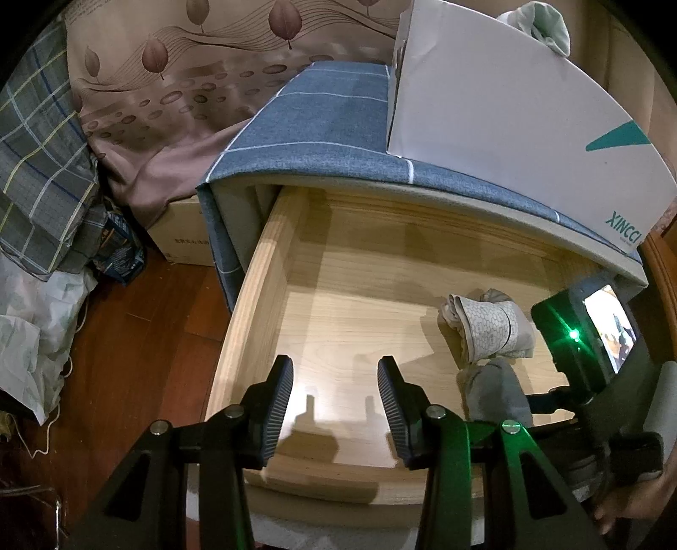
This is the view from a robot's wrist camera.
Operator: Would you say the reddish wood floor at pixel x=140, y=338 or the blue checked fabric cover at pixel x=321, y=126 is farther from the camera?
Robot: reddish wood floor
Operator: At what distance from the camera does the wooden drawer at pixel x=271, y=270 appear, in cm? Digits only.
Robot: 20
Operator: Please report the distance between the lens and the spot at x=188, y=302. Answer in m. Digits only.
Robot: 0.60
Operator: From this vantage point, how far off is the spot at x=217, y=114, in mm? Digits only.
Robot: 424
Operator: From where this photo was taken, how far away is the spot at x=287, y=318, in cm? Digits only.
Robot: 25
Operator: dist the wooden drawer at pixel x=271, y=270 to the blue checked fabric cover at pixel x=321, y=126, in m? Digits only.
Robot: 0.12
